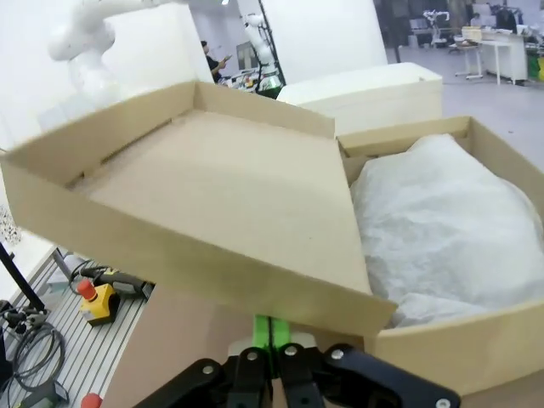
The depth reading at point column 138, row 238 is 0.10 metres.
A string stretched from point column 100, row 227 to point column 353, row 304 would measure 0.10 metres.
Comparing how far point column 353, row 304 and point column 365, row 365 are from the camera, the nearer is point column 365, row 365.
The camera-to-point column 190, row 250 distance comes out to 0.10 metres.
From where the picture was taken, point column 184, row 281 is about 0.11 metres away.
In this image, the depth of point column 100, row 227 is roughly 0.10 metres.
